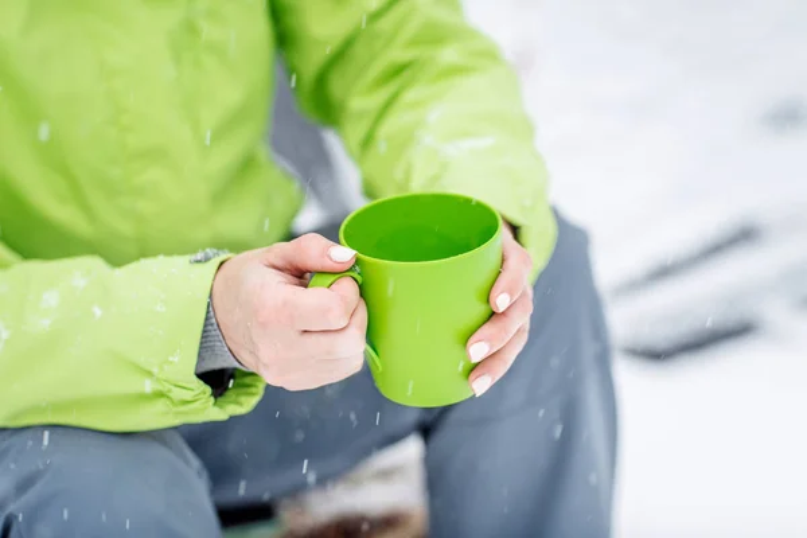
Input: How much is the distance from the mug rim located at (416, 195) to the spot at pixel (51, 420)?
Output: approx. 23.5 cm
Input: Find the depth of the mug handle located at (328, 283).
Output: approx. 61.7 cm
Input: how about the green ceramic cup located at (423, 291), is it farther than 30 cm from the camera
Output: yes
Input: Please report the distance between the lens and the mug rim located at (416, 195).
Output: approx. 66.5 cm
